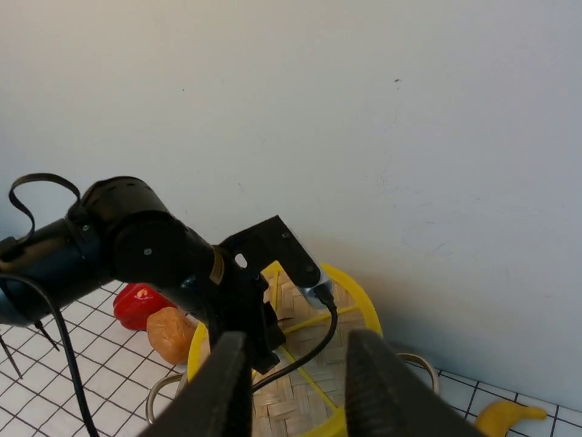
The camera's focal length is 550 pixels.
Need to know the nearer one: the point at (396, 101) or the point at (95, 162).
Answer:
The nearer one is the point at (396, 101).
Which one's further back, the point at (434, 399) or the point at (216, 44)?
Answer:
That's the point at (216, 44).
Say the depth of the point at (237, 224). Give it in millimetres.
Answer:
Estimated at 767mm.
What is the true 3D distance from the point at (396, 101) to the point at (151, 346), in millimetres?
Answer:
That's roughly 491mm.
